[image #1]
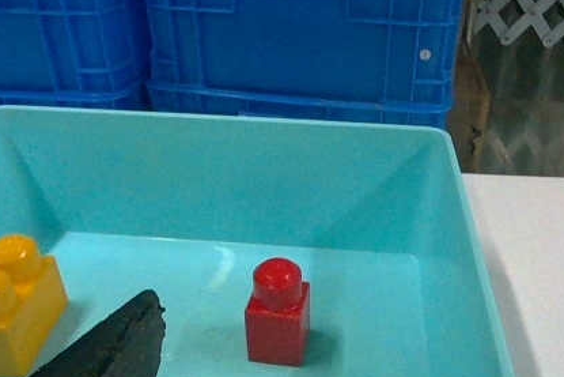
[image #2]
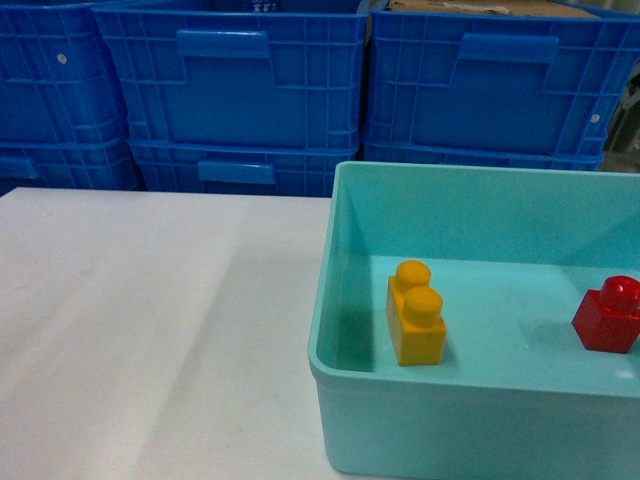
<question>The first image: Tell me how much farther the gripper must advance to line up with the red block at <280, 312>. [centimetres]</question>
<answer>14.0 centimeters.</answer>
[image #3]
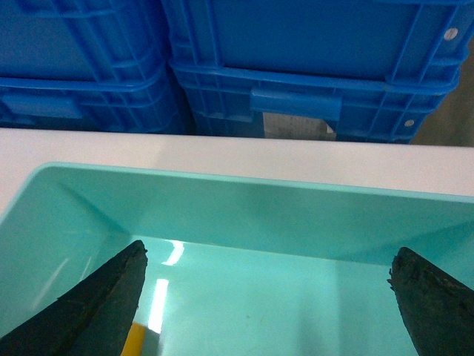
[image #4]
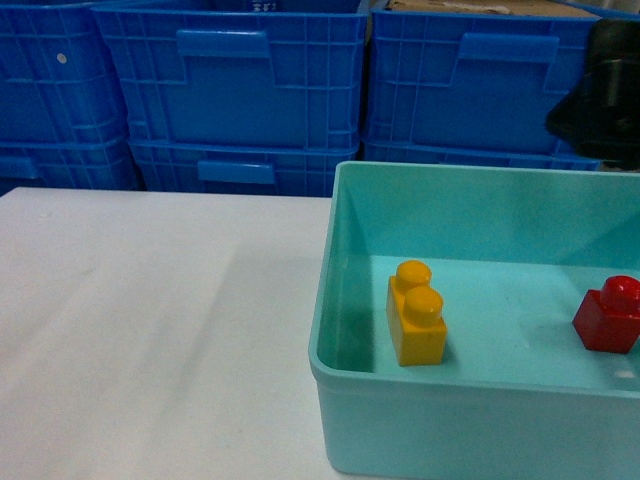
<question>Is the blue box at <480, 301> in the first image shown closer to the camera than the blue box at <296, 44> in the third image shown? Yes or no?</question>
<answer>Yes.</answer>
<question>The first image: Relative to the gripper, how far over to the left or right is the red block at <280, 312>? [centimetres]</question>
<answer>4.4 centimeters to the left.</answer>
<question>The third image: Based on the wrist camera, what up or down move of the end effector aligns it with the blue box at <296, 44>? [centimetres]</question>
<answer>4.3 centimeters up.</answer>
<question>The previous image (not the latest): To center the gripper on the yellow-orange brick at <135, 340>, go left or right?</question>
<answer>Left.</answer>
